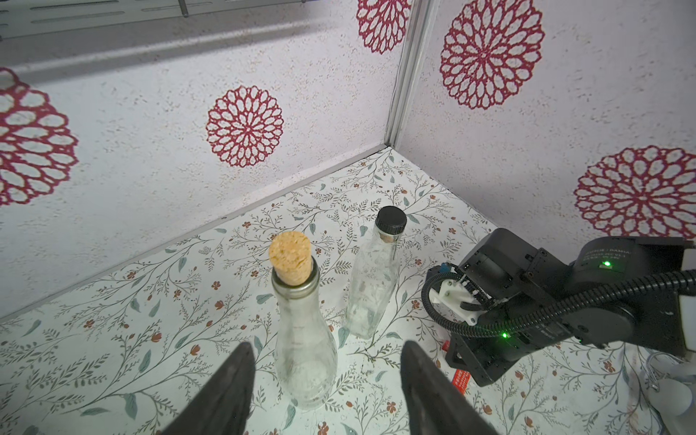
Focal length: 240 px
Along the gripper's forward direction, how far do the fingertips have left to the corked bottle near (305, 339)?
6.2 cm
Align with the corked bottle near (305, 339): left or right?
left
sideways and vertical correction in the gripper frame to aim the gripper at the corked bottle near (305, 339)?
left by 2.0 cm, then down by 7.4 cm
